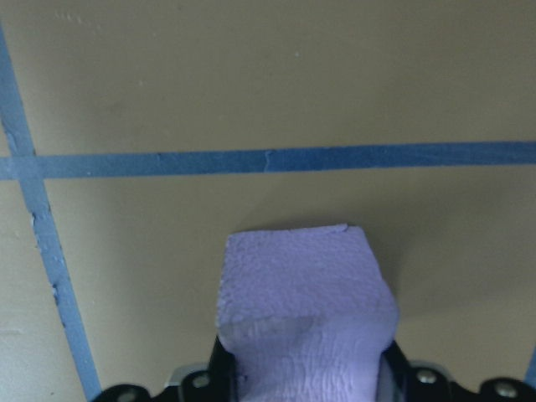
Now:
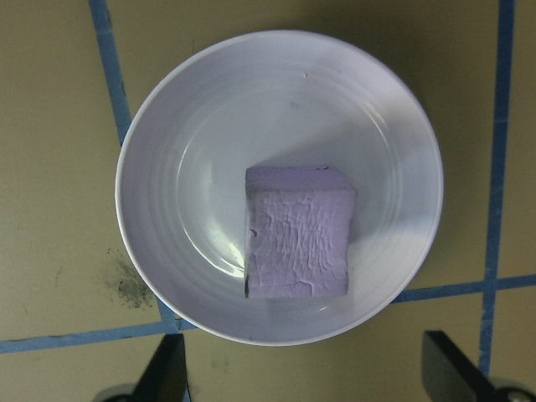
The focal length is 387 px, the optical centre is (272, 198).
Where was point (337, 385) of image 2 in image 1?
out of view
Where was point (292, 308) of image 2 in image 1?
out of view
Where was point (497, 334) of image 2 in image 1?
[73, 258]
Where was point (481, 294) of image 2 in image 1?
[17, 182]
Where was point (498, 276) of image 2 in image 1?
[38, 151]
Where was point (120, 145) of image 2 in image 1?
out of view
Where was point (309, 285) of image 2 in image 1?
out of view
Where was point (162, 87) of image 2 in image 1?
out of view
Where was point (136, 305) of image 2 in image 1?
out of view
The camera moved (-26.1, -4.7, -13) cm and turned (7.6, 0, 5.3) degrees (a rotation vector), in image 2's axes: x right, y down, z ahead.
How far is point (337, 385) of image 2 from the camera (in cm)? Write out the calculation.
Match in image 1: out of view, so can't triangulate
Depth ~ 30.6 cm
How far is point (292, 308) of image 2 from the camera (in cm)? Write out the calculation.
Match in image 1: out of view, so can't triangulate
Depth ~ 27.4 cm
